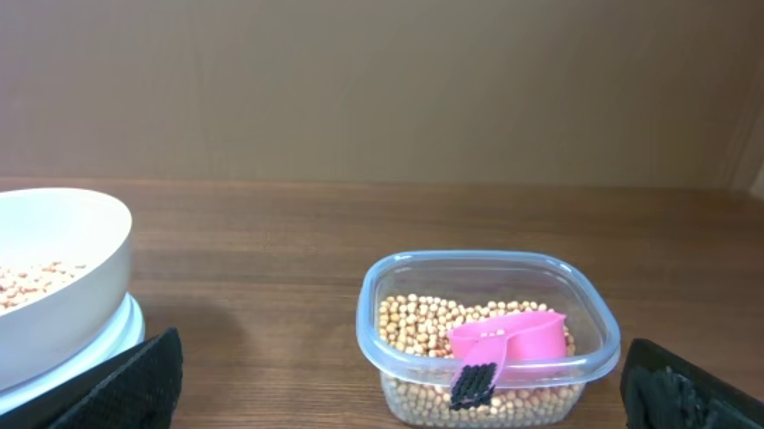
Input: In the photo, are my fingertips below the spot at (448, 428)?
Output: No.
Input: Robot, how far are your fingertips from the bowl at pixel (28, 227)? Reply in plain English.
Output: The fingertips are 380 millimeters from the bowl at pixel (28, 227).
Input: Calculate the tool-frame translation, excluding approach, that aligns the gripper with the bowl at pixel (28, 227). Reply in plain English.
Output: To line the gripper up with the bowl at pixel (28, 227) in its own frame, it should move 288 millimeters to the left and 97 millimeters down.
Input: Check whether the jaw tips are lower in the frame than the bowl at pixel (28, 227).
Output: Yes.
